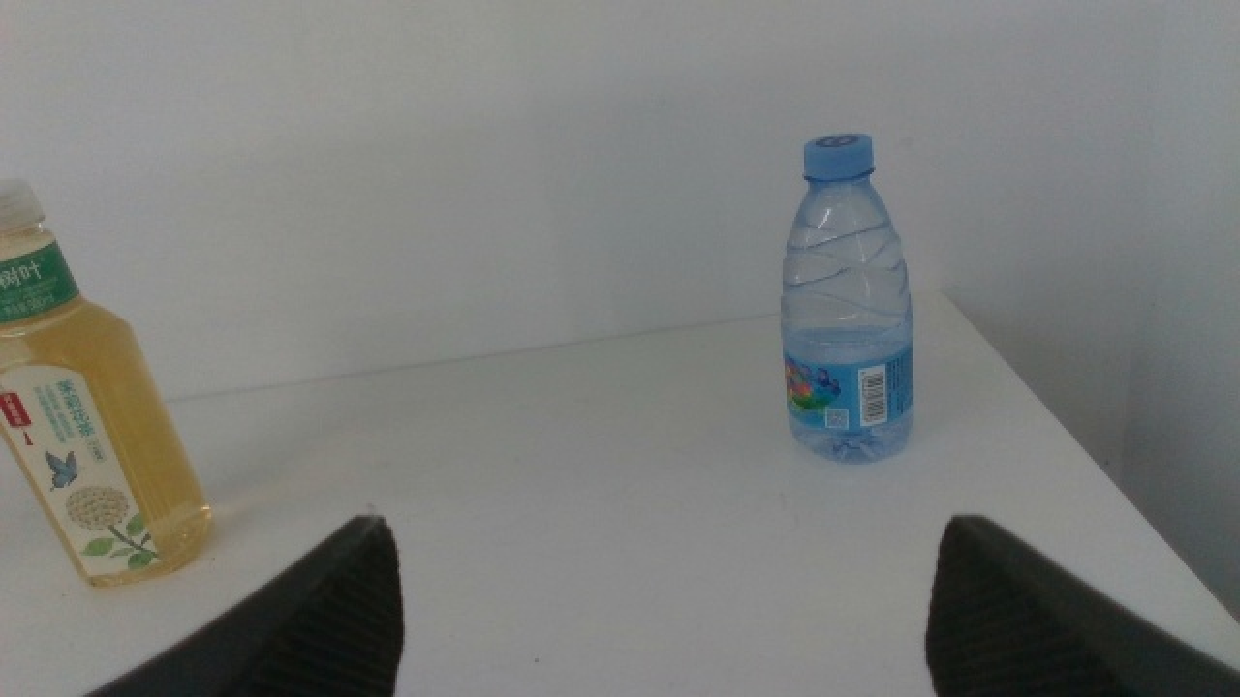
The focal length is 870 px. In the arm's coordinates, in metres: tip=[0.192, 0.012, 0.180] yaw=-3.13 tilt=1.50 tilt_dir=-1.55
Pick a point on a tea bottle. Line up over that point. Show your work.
Tea bottle: at (88, 426)
Spot straight below the gripper: below the image
Offset right in the image ≈ -0.277 m
Offset up in the image ≈ 0.273 m
Image right, in the arm's axes = (cos(yaw), sin(yaw)) = (cos(-3.13), sin(-3.13)) = (-1.000, -0.012)
Image up, in the arm's axes = (-sin(yaw), cos(yaw)) = (0.012, -1.000)
Move = offset right * image right + offset up * image up = -0.277 * (-1.000, -0.012) + 0.273 * (0.012, -1.000) = (0.280, -0.270) m
New position = tip + move = (0.192, 0.012) + (0.280, -0.270) = (0.472, -0.258) m
Distance to move = sqrt(0.280^2 + (-0.270)^2) = 0.389 m
Already lined up (within 0.02 m)? 0.389 >= 0.02, so no
